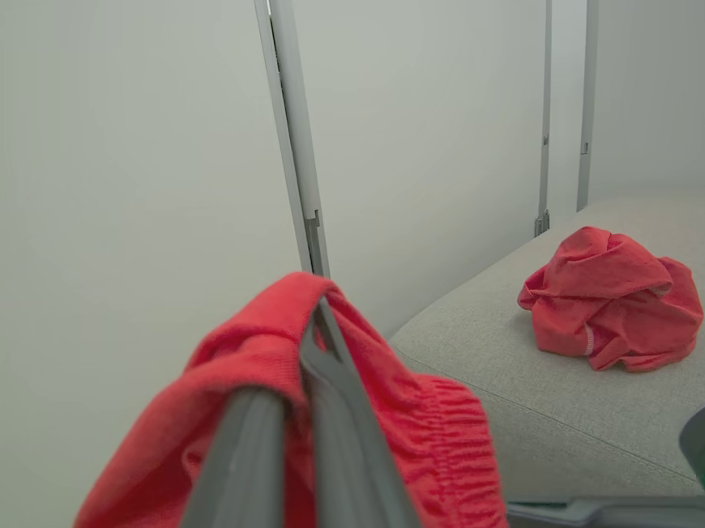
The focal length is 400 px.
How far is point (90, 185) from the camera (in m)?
0.518
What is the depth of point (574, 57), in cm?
132.8
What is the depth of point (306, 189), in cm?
77.0
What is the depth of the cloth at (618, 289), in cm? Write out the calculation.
True span ≈ 14.5 cm
Opposite edges: (590, 364), (636, 242)
Span in pixels = √((636 - 590)² + (364 - 242)²) = 130 px
Depth = focal length × true span / span in pixels = 400 × 14.5 / 130 = 44.6 cm
